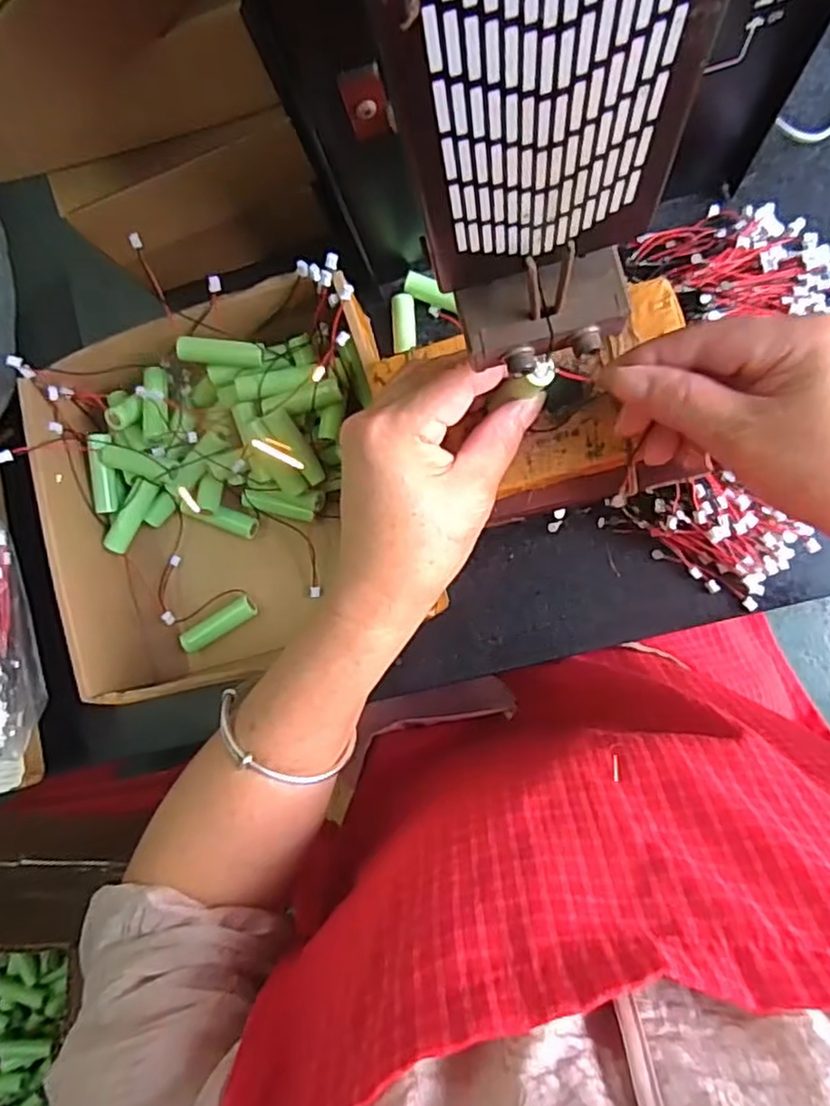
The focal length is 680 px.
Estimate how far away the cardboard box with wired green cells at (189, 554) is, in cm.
40.2
